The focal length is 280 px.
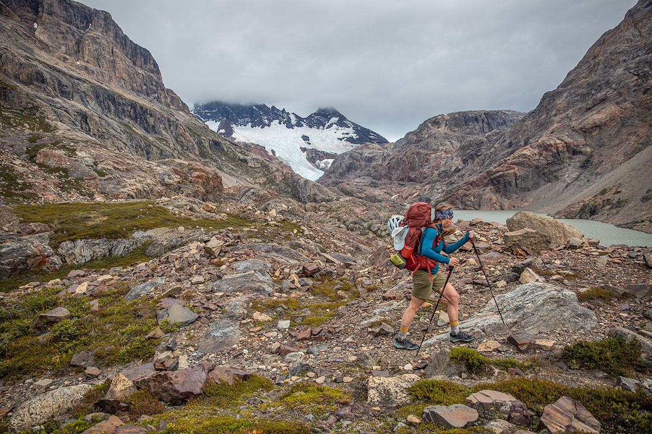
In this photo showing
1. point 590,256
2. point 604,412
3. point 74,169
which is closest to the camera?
point 604,412

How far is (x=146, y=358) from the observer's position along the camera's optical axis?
8547 mm

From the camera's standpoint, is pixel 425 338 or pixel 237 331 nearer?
pixel 425 338

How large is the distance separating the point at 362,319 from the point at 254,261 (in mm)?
8709

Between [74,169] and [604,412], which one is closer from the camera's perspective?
[604,412]

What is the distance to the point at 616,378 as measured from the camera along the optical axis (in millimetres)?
5328

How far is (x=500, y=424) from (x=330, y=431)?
107 inches

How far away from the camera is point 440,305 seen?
1021 cm

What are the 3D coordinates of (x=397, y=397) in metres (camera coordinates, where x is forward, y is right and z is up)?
(5.58, 1.46, -3.67)

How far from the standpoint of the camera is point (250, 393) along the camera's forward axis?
6336mm

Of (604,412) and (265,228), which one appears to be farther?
(265,228)

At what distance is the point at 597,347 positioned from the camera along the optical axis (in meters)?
5.92

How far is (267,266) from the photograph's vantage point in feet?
54.7

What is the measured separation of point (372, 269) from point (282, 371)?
38.4 ft

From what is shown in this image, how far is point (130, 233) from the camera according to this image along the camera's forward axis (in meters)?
26.6

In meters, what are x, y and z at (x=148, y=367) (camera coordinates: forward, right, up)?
(7.80, -5.04, -4.25)

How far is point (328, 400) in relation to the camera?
5.72 metres

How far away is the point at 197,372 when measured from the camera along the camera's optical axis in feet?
21.2

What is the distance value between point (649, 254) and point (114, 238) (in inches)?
1372

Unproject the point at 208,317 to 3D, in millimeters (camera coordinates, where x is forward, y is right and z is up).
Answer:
(10969, -4661, -4012)

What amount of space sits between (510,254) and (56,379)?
19.0 metres

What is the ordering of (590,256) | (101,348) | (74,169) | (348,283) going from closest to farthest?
1. (101,348)
2. (590,256)
3. (348,283)
4. (74,169)

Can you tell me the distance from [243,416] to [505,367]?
563 centimetres
